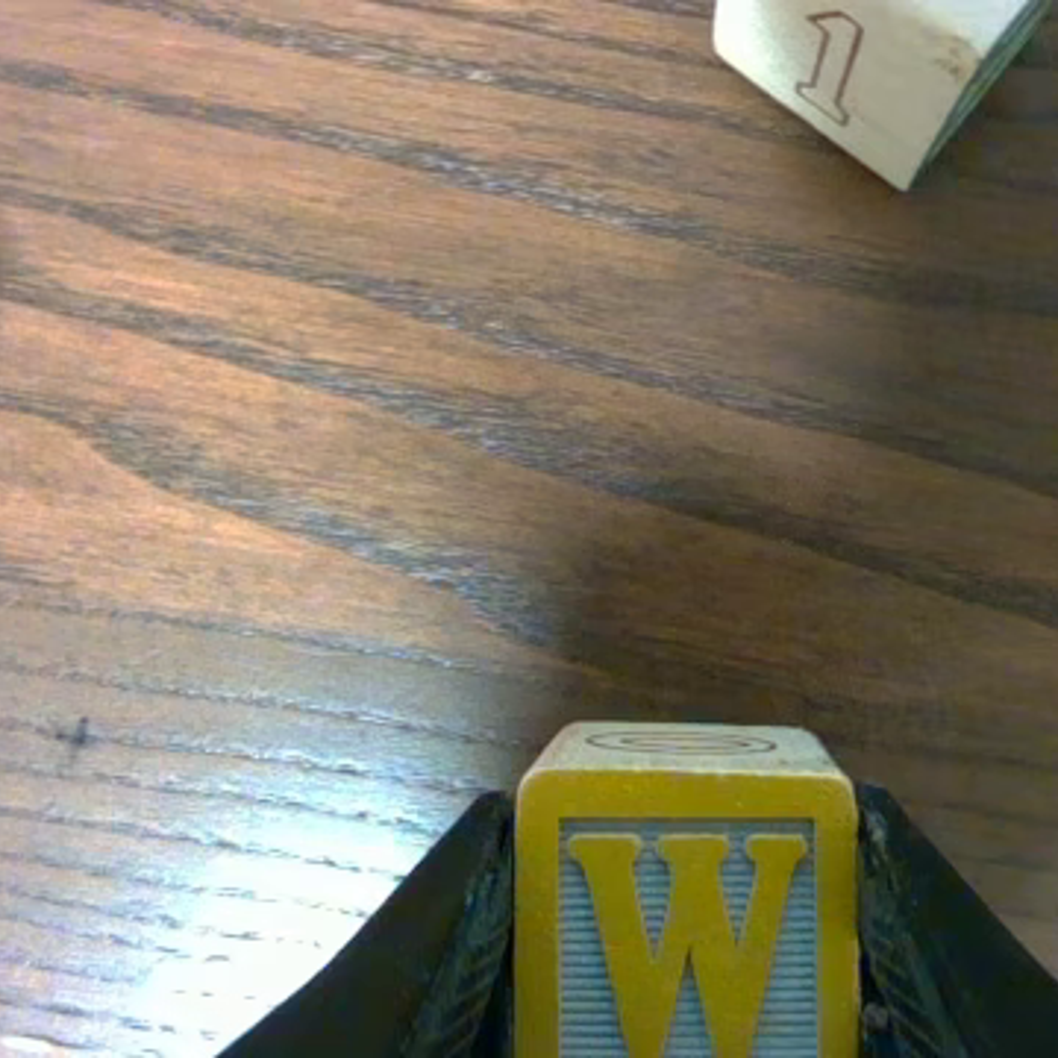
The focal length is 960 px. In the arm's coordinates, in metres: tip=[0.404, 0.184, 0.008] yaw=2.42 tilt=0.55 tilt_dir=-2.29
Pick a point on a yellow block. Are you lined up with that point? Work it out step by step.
Yellow block: pixel (686, 930)
Where the gripper would land: (665, 874)
Error right in the image ≈ 0.003 m
Error up in the image ≈ -0.002 m
Image right, in the arm's axes = (cos(yaw), sin(yaw)) = (cos(2.42), sin(2.42)) = (-0.751, 0.661)
Image up, in the arm's axes = (-sin(yaw), cos(yaw)) = (-0.661, -0.751)
Move = error right * image right + error up * image up = 0.003 * (-0.751, 0.661) + (-0.002) * (-0.661, -0.751) = (-0.001, 0.003) m
Target = tip + move = (0.404, 0.184) + (-0.001, 0.003) = (0.403, 0.187) m
Length of the move = sqrt((-0.001)^2 + 0.003^2) = 0.003 m
Lined up (within 0.02 m)? 0.003 < 0.02, so yes
